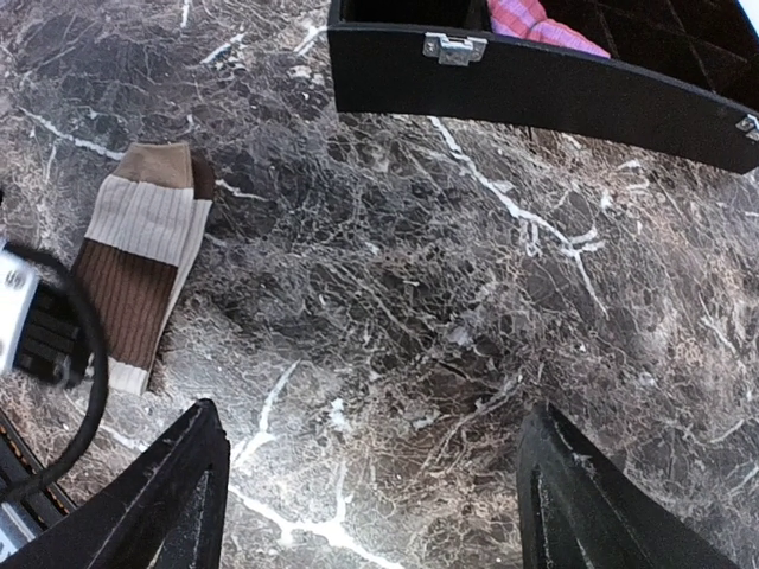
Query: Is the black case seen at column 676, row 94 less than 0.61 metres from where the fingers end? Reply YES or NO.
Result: YES
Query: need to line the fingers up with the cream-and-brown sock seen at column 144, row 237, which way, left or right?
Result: left
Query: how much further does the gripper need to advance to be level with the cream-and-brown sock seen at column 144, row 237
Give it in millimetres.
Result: 155
